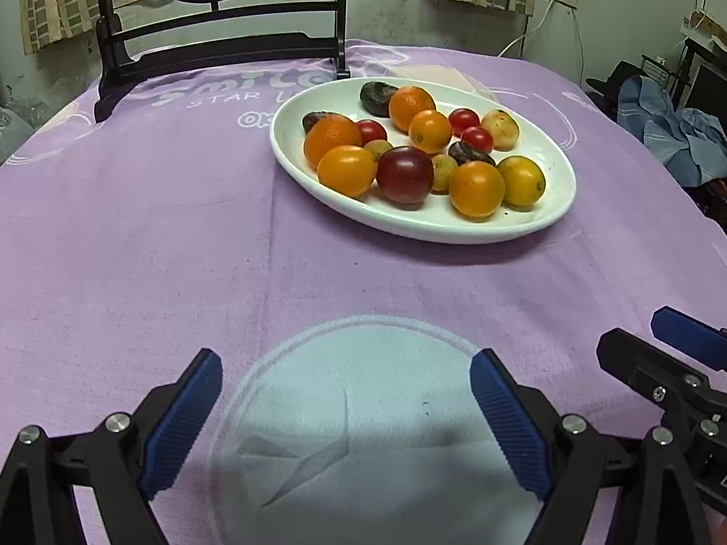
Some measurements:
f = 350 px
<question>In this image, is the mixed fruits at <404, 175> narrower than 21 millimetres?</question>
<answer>No.</answer>
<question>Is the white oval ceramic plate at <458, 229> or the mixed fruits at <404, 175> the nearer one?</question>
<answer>The white oval ceramic plate.</answer>
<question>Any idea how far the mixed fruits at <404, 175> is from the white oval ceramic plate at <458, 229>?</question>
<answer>0.055 metres.</answer>
